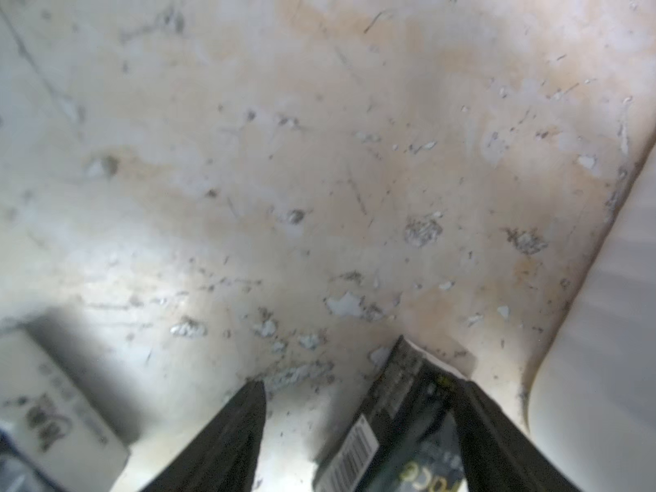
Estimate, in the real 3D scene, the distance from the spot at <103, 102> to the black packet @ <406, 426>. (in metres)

About 0.128 m.

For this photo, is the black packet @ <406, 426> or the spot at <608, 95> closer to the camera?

The black packet @ <406, 426>.

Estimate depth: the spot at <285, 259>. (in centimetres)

About 9.8 cm.

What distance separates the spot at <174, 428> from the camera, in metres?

About 0.100 m.

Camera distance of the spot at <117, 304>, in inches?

About 3.5 in.

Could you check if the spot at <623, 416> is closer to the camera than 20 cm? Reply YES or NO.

YES.

